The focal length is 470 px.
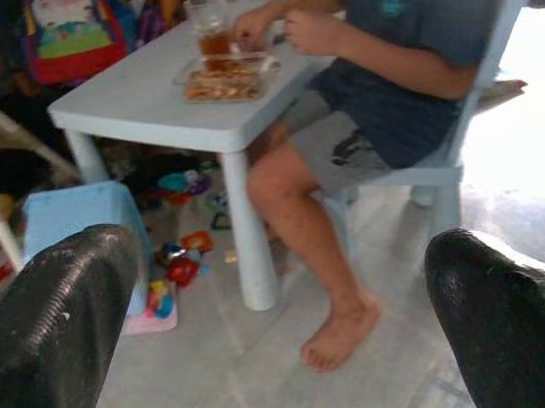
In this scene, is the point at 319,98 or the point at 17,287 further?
the point at 319,98

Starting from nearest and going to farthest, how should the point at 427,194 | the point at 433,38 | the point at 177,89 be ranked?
the point at 433,38
the point at 177,89
the point at 427,194

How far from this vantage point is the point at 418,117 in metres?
0.845

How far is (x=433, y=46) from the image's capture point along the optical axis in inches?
29.87

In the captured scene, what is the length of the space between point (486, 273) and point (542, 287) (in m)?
0.011

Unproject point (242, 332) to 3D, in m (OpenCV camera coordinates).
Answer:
(-0.066, 0.282, 1.015)

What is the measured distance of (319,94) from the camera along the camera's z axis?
949 mm

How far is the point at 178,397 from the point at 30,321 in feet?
3.104

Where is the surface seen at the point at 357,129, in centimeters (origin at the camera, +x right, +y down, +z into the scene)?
(14.9, -13.1, 84.0)

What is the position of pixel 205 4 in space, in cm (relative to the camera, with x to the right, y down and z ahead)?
(-13.4, -39.4, 92.5)

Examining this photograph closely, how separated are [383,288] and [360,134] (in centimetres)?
39.7

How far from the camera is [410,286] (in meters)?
1.053

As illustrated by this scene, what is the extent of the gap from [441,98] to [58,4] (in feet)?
3.220

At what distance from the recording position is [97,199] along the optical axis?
3.135ft

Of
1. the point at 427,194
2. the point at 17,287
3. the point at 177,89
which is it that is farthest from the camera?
the point at 427,194

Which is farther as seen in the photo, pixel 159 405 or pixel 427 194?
pixel 427 194

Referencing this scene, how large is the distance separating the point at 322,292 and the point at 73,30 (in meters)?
0.915

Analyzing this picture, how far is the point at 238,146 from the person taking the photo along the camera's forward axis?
818 millimetres

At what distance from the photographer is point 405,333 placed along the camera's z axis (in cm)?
96.6

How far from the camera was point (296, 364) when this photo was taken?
3.092 feet

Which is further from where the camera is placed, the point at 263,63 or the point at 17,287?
the point at 263,63

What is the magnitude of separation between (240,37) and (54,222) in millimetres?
551

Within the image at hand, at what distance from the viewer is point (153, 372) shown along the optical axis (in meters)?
0.966
